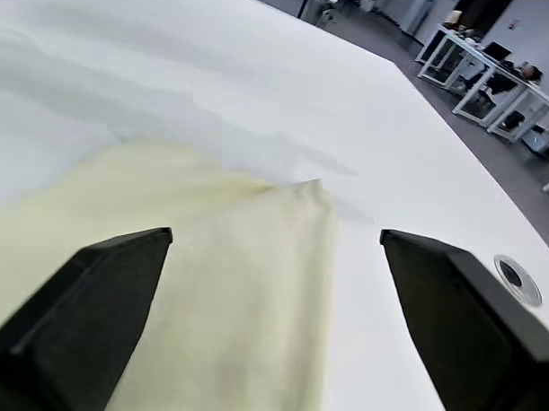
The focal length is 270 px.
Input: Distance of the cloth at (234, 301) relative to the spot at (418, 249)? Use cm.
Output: Approx. 10.8 cm
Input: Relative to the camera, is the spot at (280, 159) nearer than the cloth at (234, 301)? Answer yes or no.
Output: No
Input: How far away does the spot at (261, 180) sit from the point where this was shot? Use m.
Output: Approx. 0.234 m
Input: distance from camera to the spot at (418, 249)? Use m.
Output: Approx. 0.077 m
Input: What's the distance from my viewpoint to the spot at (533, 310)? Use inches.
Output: Approx. 10.0 in
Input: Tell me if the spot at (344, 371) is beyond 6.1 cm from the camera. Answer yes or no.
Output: Yes
